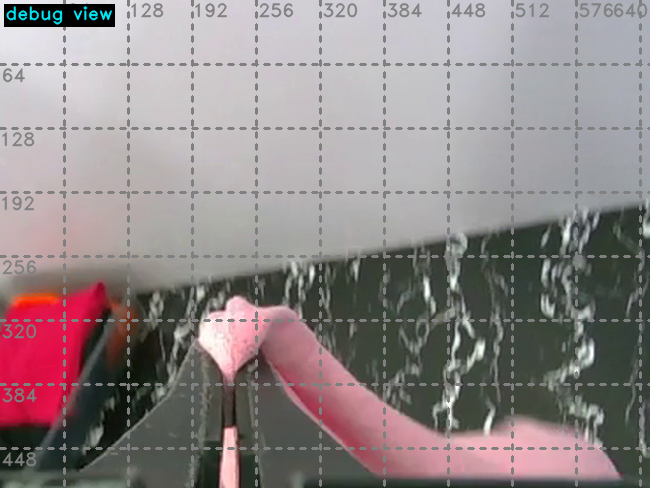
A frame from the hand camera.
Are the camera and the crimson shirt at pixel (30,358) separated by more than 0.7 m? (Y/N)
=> Y
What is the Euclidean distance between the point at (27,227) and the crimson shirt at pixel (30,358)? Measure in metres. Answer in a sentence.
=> It comes to 0.20 m.
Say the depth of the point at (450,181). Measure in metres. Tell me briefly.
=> 0.85 m or so.
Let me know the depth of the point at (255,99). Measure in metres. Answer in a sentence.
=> Its depth is about 0.79 m.
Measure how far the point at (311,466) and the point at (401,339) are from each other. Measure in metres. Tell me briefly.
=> approx 0.75 m
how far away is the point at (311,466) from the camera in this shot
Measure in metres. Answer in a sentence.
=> The camera is 0.08 m from the point at (311,466).
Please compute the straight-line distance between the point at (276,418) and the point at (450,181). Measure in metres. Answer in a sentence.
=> It's about 0.78 m.
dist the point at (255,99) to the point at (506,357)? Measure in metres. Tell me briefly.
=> Roughly 0.40 m in a straight line.
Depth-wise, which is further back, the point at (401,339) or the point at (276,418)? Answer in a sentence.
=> The more distant is the point at (401,339).
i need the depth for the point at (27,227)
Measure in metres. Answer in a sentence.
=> I'd estimate 0.98 m.
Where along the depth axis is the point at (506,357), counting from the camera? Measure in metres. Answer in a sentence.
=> It's roughly 0.76 m from the lens.
